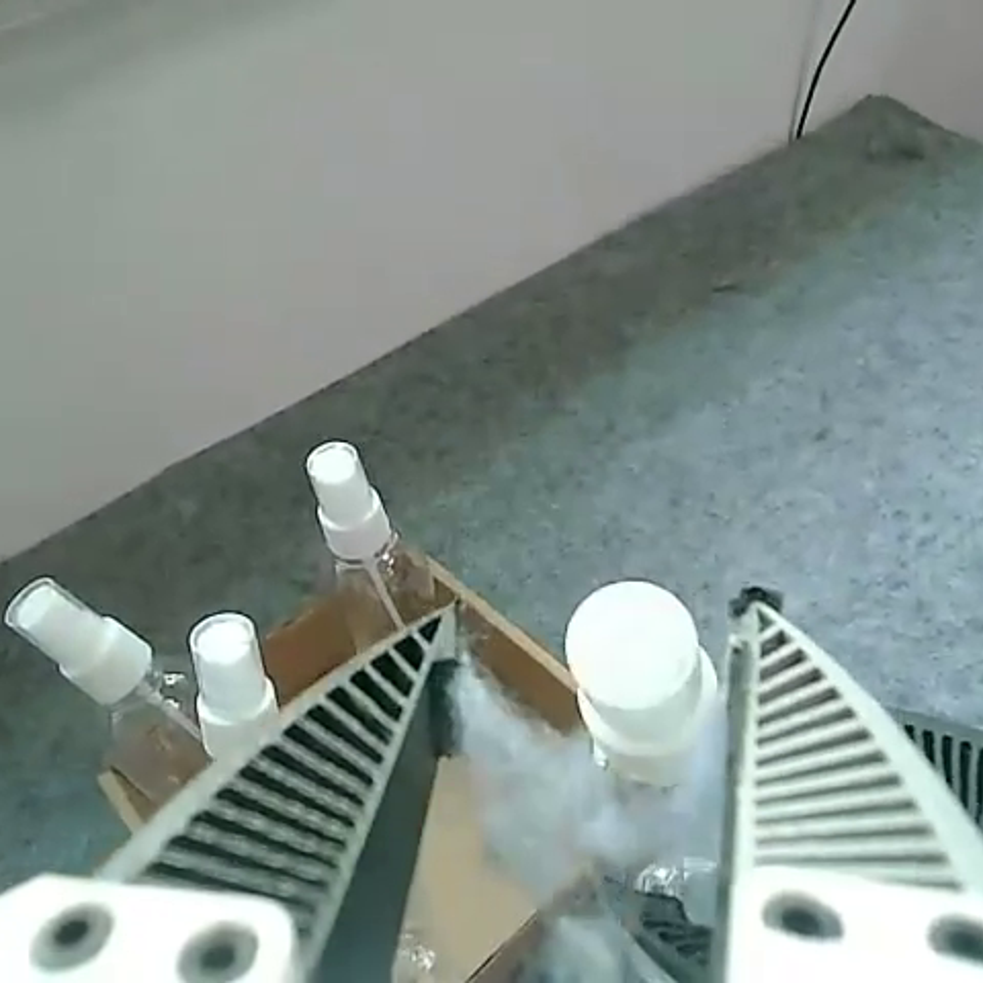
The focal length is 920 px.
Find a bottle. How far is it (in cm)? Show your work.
Location: (234, 701)
Edge pixels: (200, 689), (264, 677)
Size in the image = sqrt((264 - 200)^2 + (689 - 677)^2) = 65 px
Real size: about 1.7 cm
Distance = focal length * real size / size in the image = 920 * 1.7 / 65 = 24.1 cm
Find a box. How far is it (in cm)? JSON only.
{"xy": [476, 916], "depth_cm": 33.4}
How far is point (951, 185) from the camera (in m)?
0.604
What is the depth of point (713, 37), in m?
0.576
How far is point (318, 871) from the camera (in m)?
0.087
